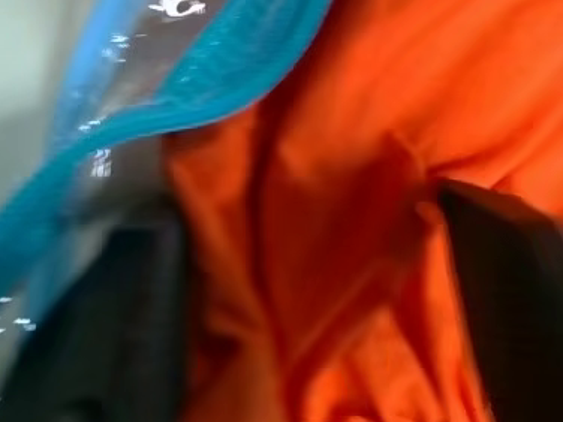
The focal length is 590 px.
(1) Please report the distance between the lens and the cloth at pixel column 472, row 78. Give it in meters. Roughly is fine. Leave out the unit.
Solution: 0.10
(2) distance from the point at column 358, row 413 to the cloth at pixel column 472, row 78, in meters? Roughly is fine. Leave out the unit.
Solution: 0.06
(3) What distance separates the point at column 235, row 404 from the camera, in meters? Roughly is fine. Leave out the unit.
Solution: 0.09
